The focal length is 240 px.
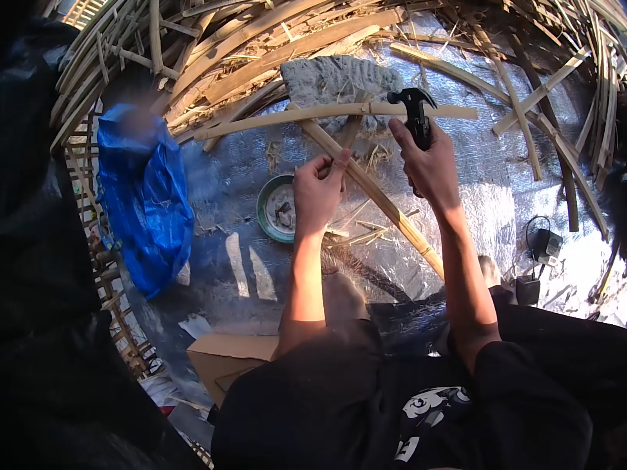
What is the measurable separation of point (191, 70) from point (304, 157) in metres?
0.353

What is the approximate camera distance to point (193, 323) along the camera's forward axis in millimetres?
605

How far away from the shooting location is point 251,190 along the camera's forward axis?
503 millimetres

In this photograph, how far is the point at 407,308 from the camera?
0.474 metres

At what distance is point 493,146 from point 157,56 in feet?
2.592

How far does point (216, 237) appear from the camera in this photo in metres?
0.547

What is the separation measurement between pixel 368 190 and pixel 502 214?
0.996ft

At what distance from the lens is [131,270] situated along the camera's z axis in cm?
61.3

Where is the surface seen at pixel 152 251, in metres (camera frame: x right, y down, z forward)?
(-0.433, 0.045, 0.539)

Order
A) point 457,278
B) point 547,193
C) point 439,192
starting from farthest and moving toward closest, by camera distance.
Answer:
point 547,193 → point 457,278 → point 439,192

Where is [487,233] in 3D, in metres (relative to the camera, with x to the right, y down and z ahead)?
(0.357, -0.003, 0.401)

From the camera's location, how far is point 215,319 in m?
0.590

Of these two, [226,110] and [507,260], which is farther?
[226,110]

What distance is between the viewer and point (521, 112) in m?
0.305

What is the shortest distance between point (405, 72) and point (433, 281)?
0.442 metres

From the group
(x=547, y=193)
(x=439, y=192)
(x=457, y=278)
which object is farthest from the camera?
(x=547, y=193)

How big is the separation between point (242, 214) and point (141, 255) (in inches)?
14.06

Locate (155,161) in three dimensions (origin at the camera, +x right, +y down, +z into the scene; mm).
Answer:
(-380, -170, 462)

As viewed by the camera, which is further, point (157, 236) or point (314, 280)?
point (157, 236)

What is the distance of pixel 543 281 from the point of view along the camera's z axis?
0.394 metres

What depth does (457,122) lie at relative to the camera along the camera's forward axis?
1.233ft

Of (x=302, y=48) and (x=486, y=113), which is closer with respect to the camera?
(x=486, y=113)

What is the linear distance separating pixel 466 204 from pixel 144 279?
2.862 feet
